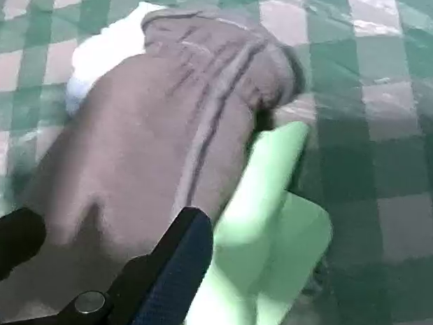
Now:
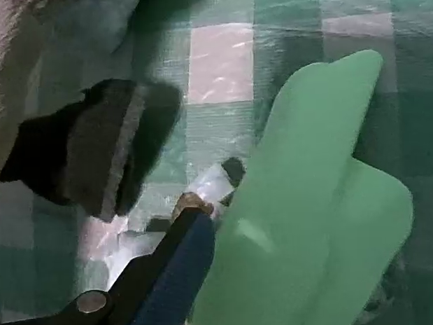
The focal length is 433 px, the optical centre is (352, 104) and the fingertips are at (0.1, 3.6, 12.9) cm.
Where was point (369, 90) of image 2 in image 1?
[299, 147]
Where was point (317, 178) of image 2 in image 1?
[261, 203]
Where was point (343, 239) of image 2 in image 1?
[280, 246]
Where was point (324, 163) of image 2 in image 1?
[265, 194]
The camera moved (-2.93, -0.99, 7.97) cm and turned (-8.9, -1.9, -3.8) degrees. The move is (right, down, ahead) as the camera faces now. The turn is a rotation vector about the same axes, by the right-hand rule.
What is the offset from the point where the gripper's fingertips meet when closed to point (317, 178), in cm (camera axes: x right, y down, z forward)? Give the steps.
Match in image 1: (261, 203)
Lens distortion: too large to triangulate
Estimated depth ≈ 13.6 cm
Right of the camera = (x − centre x) × depth ÷ focal length = (317 − 352) × 13.6 ÷ 433 = -1.1 cm
Down from the camera = (y − centre y) × depth ÷ focal length = (178 − 104) × 13.6 ÷ 433 = 2.3 cm
Offset = (right, down, depth) − fingertips = (-1.1, 2.3, 13.6) − (0.1, 3.6, 12.9) = (-1.2, -1.3, 0.7) cm
If I closed now, would that point be between the fingertips? maybe
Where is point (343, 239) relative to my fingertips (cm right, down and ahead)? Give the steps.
Match in image 1: (280, 246)
Lens distortion: small
Corrected for the turn = (280, 246) rotated by (8.9, 1.9, 3.8) degrees = (290, 170)
Parallax in y = 170 − 239 = -69 px
Pixels from centre = 170 − 104 = 66 px
Depth = (focal length × move down − pixels from centre × move ahead) ÷ parallax = (433 × (-0.99) − 66 × 7.97) ÷ (-69) = (-428.67 − 526.02) ÷ (-69) = -954.69 ÷ (-69) = 13.8 cm
Right of the camera = (x − centre x) × depth ÷ focal length = (343 − 352) × 13.8 ÷ 433 = -0.3 cm
Down from the camera = (y − centre y) × depth ÷ focal length = (239 − 104) × 13.8 ÷ 433 = 4.3 cm
Offset = (right, down, depth) − fingertips = (-0.3, 4.3, 13.8) − (0.1, 3.6, 12.9) = (-0.4, 0.7, 0.9) cm
If I closed now, would that point be between the fingertips? maybe
